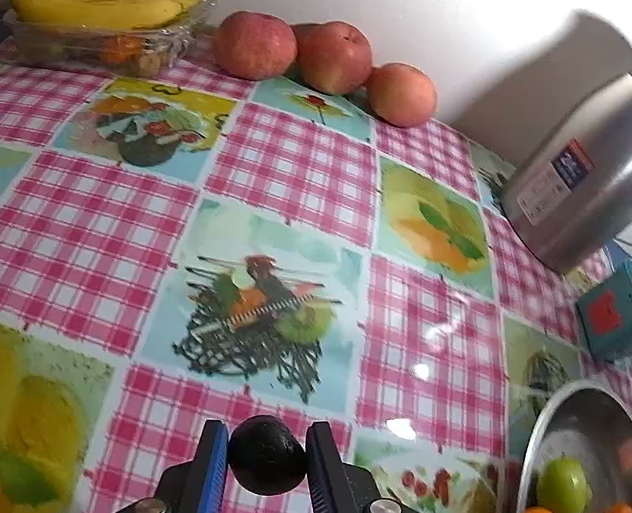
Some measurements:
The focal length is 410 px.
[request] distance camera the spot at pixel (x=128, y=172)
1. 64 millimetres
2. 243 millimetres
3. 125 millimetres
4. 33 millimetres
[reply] 2.
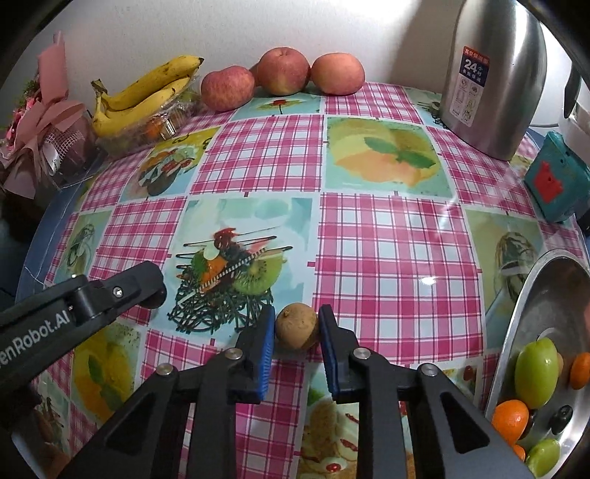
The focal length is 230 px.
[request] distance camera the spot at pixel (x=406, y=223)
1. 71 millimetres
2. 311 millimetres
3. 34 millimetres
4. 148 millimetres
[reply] 4.
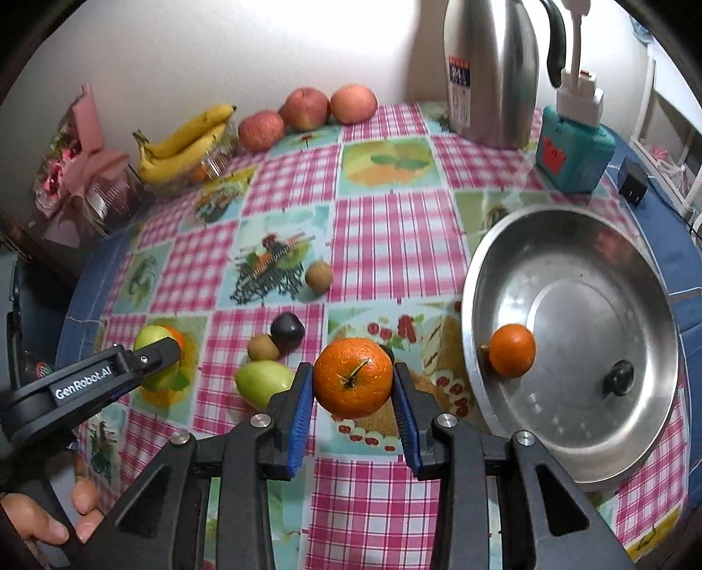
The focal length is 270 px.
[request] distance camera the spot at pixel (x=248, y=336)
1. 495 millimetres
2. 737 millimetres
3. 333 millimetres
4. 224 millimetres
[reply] 4.
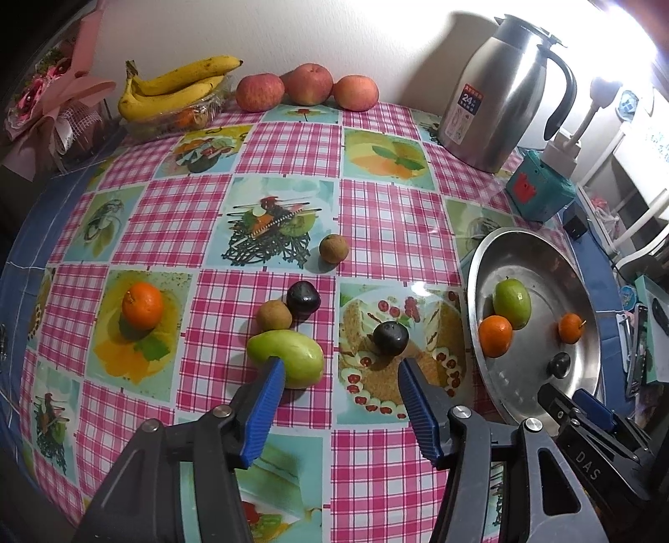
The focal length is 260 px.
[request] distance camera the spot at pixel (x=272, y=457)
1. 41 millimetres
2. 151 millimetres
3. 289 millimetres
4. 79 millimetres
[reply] 2.
